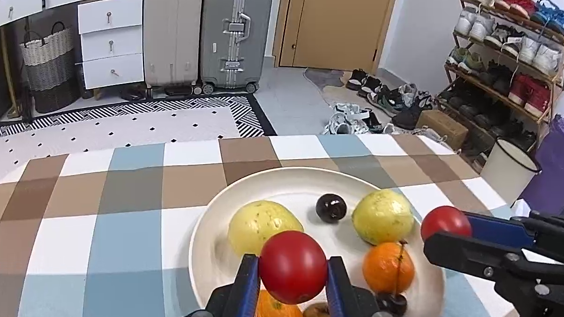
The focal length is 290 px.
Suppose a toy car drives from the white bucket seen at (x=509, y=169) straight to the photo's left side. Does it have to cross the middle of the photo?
Yes
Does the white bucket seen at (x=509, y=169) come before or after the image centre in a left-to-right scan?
After
